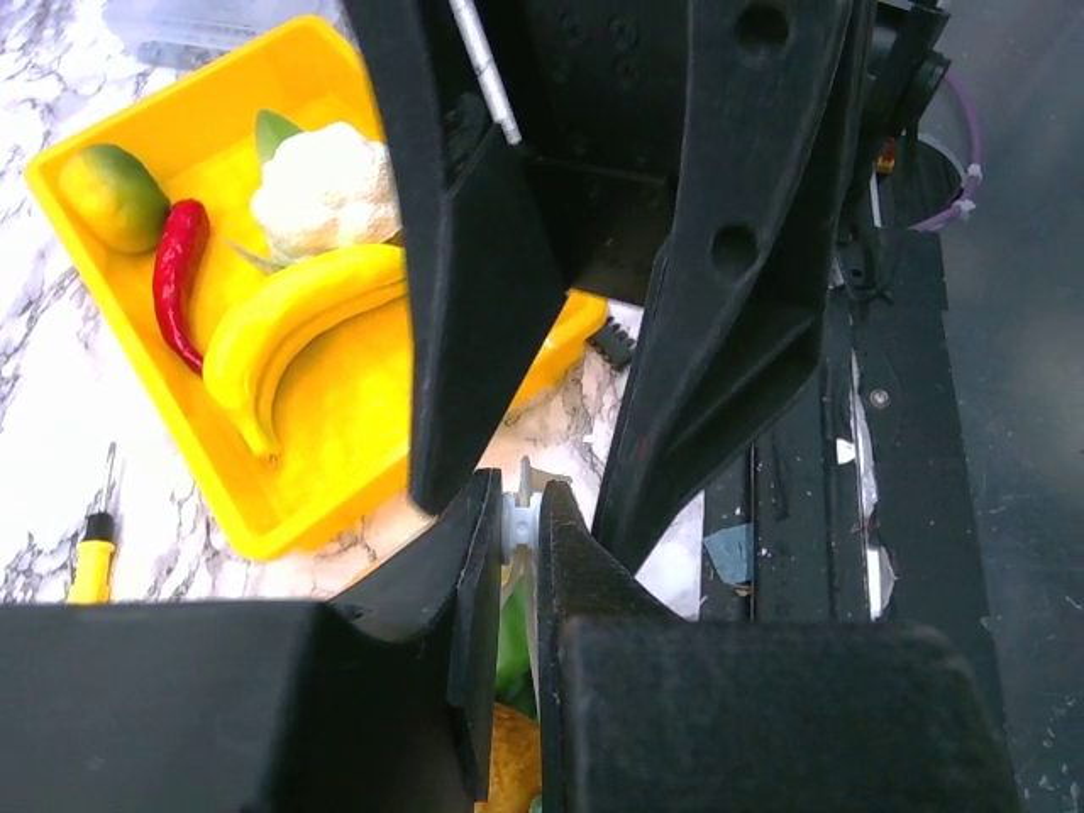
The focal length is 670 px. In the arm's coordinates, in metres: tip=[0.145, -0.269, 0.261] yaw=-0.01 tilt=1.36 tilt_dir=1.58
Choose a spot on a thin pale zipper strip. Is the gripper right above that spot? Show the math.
Thin pale zipper strip: at (522, 505)
Spot straight below the gripper: (575, 653)
Error right in the picture ≈ 0.003 m
Error up in the picture ≈ -0.008 m, ignoring height (the point only appears above the landing spot because of the viewpoint)
Picture right, in the arm's axes = (cos(yaw), sin(yaw)) = (cos(-0.01), sin(-0.01)) = (1.000, -0.010)
Picture up, in the arm's axes = (-sin(yaw), cos(yaw)) = (0.010, 1.000)
Move = error right × picture right + error up × picture up = 0.003 × (1.000, -0.010) + (-0.008) × (0.010, 1.000) = (0.003, -0.008) m
Target = tip + move = (0.145, -0.269) + (0.003, -0.008) = (0.148, -0.277) m
Distance to move = √(0.003² + (-0.008)²) = 0.009 m
Lined up (within 0.02 m)? 0.009 < 0.02, so yes
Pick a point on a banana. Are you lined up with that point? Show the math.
Banana: at (297, 331)
Spot straight below the gripper: (575, 653)
Error right in the picture ≈ -0.169 m
Error up in the picture ≈ 0.188 m
Picture right, in the arm's axes = (cos(yaw), sin(yaw)) = (cos(-0.01), sin(-0.01)) = (1.000, -0.010)
Picture up, in the arm's axes = (-sin(yaw), cos(yaw)) = (0.010, 1.000)
Move = error right × picture right + error up × picture up = -0.169 × (1.000, -0.010) + 0.188 × (0.010, 1.000) = (-0.167, 0.190) m
Target = tip + move = (0.145, -0.269) + (-0.167, 0.190) = (-0.022, -0.079) m
Distance to move = √((-0.167)² + 0.190²) = 0.253 m
Lined up (within 0.02 m)? 0.253 ≥ 0.02, so no
